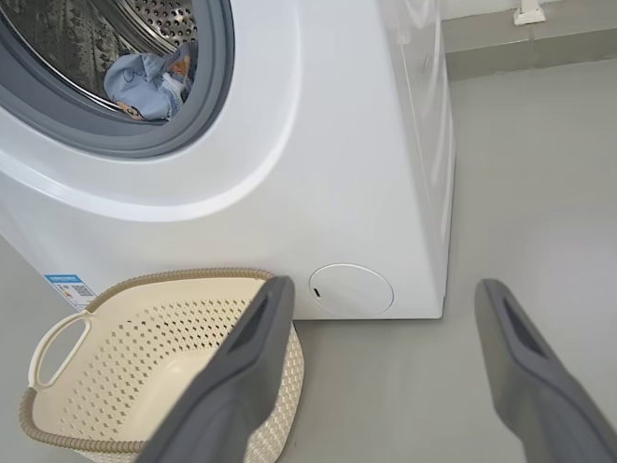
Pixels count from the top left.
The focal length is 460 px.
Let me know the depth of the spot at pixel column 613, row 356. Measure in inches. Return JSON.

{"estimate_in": 17.2}

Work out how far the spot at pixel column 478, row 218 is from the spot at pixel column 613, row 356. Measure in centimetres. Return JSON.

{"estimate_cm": 27.5}

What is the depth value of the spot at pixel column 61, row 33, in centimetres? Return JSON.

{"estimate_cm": 64.3}

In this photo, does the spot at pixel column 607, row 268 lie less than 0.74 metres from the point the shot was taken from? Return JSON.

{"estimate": true}

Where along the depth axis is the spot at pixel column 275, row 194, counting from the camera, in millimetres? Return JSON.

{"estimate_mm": 463}

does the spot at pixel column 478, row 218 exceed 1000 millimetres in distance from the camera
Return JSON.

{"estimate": false}

